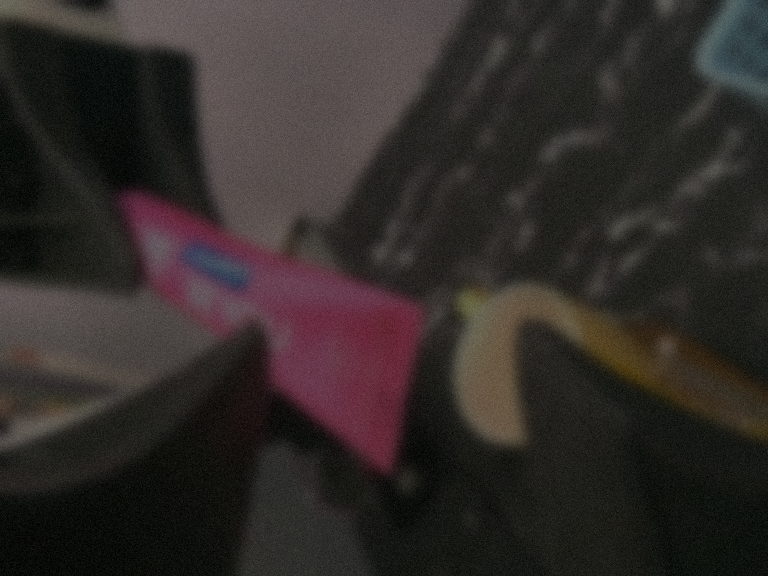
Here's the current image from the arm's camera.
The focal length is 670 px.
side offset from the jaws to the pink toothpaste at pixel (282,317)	31 mm to the left
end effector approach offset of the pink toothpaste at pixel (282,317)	21 mm
